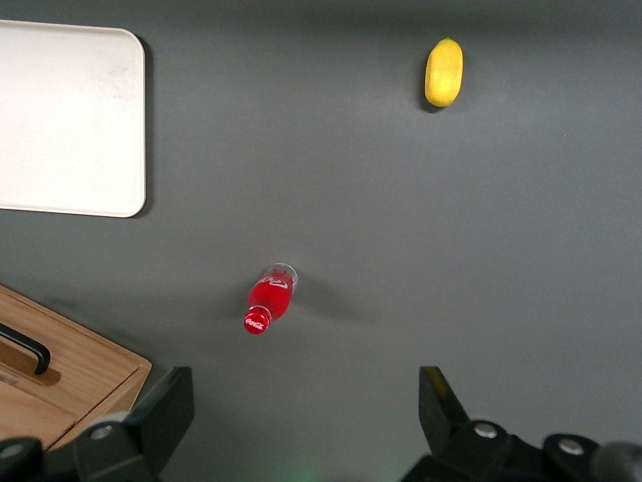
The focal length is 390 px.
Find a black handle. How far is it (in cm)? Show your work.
Location: (25, 346)
Opposite edges: (9, 327), (47, 368)
Size in the image = √((47 − 9)² + (368 − 327)²) = 56 px
Actual size ≈ 7.8 cm
Depth = focal length × actual size / size in the image = 390 × 7.8 / 56 = 54.3 cm
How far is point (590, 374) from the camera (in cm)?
63.3
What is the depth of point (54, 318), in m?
0.62
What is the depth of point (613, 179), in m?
0.58
